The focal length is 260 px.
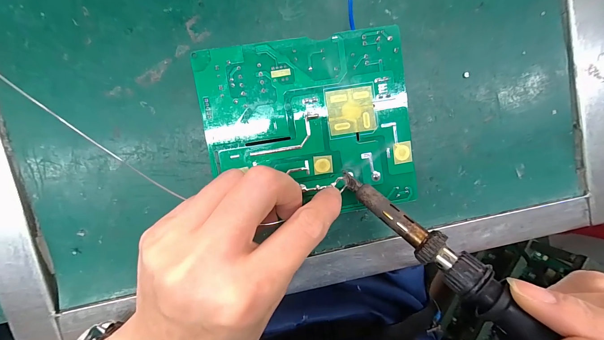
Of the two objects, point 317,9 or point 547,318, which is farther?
point 317,9

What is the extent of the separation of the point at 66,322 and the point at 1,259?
0.196 ft

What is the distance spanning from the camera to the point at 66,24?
174mm

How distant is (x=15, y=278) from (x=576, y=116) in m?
0.413

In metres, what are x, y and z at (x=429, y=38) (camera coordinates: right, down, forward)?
(0.092, -0.095, 0.190)

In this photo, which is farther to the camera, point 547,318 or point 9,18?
point 9,18

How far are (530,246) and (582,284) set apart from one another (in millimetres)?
711

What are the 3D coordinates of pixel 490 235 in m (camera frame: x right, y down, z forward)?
(0.142, 0.049, 0.198)

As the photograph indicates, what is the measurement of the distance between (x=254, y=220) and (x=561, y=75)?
0.805ft

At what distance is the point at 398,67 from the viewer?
0.167 meters

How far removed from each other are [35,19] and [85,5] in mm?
33

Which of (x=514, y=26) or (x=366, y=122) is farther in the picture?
(x=514, y=26)

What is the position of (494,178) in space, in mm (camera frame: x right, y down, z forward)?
(145, 6, 198)

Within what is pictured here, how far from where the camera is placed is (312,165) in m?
0.170

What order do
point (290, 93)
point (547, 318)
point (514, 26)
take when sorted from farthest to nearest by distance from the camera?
point (514, 26), point (290, 93), point (547, 318)

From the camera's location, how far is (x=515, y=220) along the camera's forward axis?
0.198 meters

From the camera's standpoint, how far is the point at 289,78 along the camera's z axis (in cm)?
16.4

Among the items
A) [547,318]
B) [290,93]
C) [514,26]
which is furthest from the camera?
[514,26]

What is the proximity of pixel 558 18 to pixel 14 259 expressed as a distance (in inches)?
16.28

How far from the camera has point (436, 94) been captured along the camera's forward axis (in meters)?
0.192

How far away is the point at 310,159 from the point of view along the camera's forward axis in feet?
0.555

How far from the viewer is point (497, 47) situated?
192 mm

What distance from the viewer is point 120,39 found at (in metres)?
0.176
